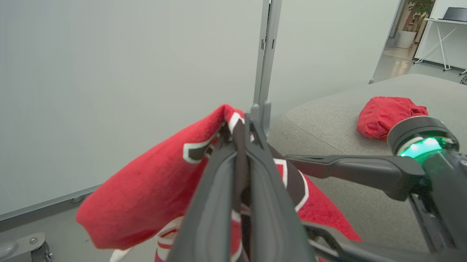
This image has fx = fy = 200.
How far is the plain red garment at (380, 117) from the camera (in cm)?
43.0
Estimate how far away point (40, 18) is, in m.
0.42
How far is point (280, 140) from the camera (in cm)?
58.6
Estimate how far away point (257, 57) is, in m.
0.79
